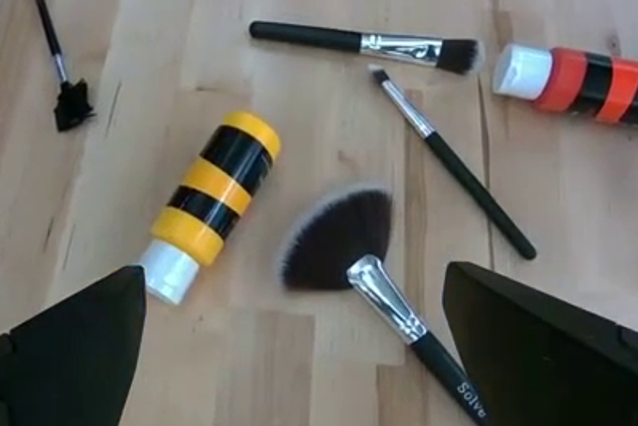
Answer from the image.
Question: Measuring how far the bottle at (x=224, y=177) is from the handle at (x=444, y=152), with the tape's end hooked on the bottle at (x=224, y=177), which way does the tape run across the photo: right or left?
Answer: right

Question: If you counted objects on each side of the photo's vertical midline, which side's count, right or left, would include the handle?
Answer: right

